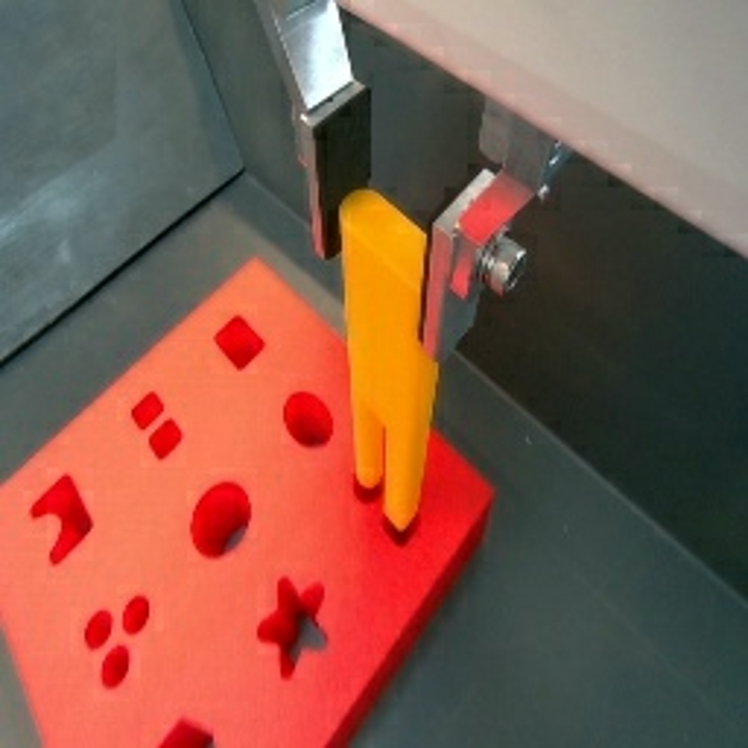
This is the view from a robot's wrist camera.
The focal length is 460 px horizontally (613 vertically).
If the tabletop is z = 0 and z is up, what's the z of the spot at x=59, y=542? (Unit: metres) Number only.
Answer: 0.046
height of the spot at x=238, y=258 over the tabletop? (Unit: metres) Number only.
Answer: 0.000
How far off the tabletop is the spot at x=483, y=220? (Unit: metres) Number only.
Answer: 0.220
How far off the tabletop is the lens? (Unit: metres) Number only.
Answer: 0.296
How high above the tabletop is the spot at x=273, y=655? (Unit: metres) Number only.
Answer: 0.049
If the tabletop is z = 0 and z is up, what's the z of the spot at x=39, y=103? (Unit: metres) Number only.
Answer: 0.092
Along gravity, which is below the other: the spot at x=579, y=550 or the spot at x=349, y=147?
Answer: spot at x=579, y=550
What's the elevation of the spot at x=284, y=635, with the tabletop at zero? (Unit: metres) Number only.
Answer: 0.029
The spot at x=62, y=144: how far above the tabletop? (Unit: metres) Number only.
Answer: 0.070
